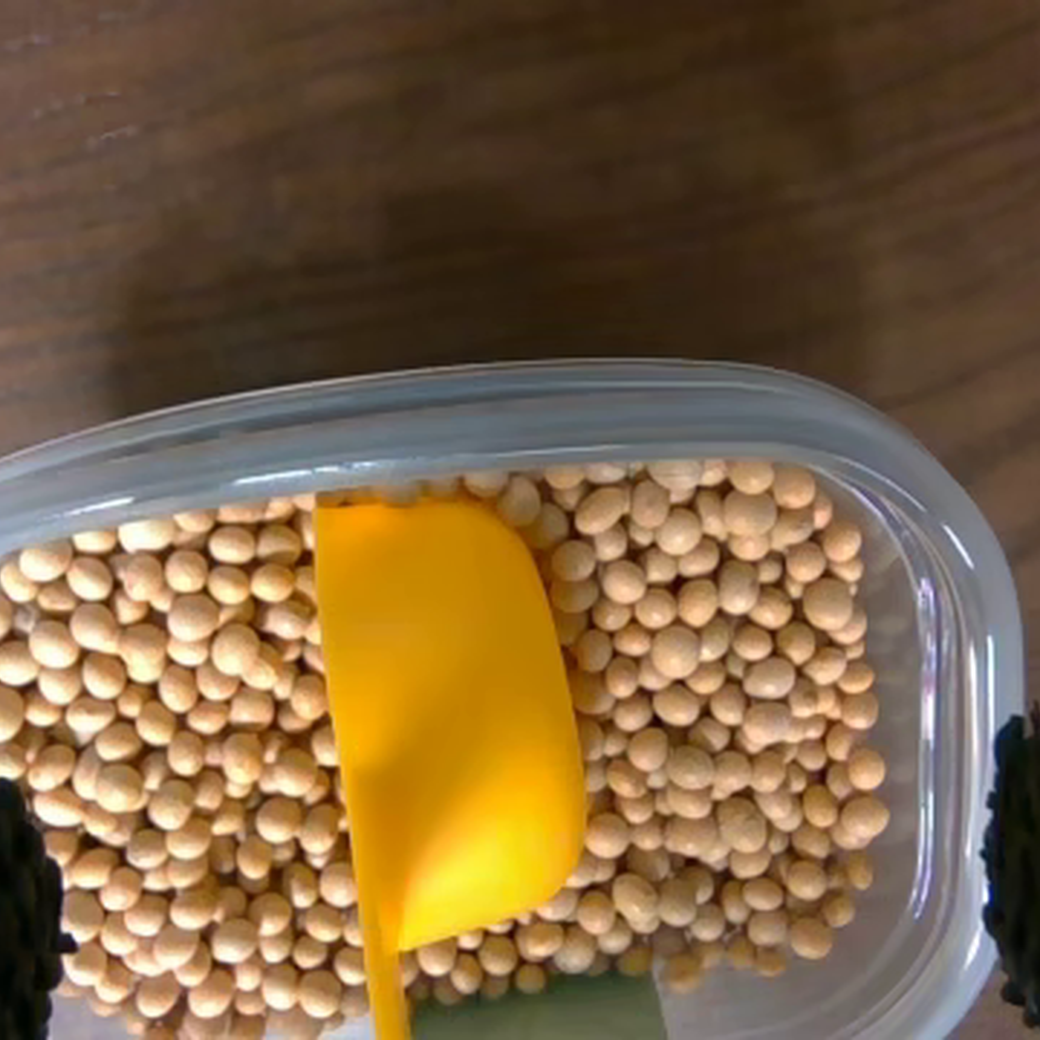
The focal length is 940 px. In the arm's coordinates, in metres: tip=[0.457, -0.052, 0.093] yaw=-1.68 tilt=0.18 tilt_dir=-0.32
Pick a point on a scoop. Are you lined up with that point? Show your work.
Scoop: at (443, 651)
Spot straight below the gripper: (478, 698)
Error right in the picture ~ -0.005 m
Error up in the picture ~ 0.007 m
Picture right, in the arm's axes = (cos(yaw), sin(yaw)) = (cos(-1.68), sin(-1.68)) = (-0.109, -0.994)
Picture up, in the arm's axes = (-sin(yaw), cos(yaw)) = (0.994, -0.109)
Move = error right * picture right + error up * picture up = -0.005 * (-0.109, -0.994) + 0.007 * (0.994, -0.109) = (0.008, 0.004) m
Target = tip + move = (0.457, -0.052) + (0.008, 0.004) = (0.465, -0.048) m
Length of the move = sqrt(0.008**2 + 0.004**2) = 0.009 m
Lined up (within 0.02 m)? 0.009 < 0.02, so yes
